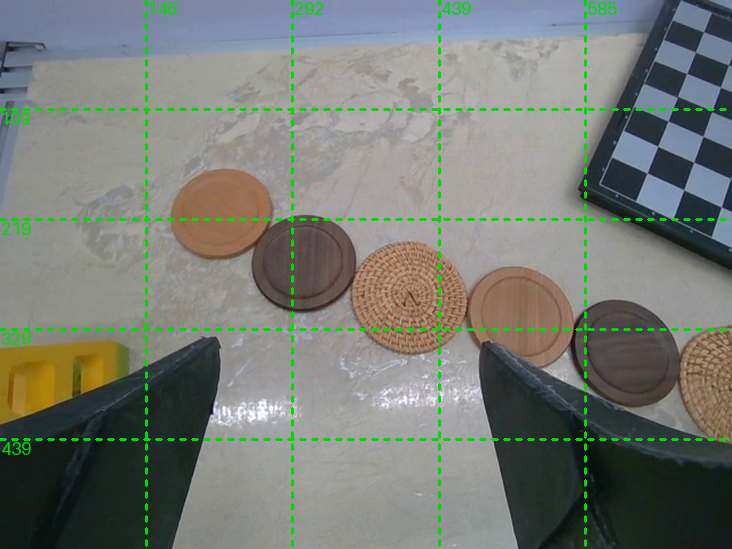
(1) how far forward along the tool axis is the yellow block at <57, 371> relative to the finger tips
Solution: roughly 56 mm
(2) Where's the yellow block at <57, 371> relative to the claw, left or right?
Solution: left
